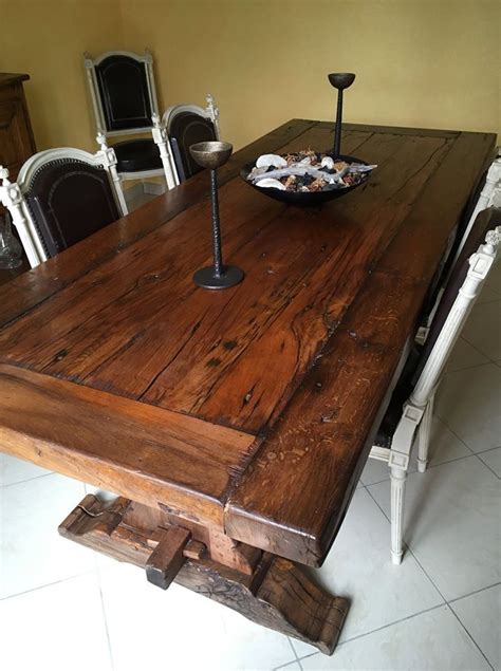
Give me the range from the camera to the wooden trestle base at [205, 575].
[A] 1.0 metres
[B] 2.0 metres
B
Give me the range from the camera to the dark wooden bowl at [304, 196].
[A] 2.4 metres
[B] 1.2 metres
A
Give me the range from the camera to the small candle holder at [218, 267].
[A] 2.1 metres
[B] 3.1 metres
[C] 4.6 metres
A
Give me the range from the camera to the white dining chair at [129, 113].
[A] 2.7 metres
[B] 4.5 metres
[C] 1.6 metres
B
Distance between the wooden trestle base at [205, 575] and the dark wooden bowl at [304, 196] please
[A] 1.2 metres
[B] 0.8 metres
A
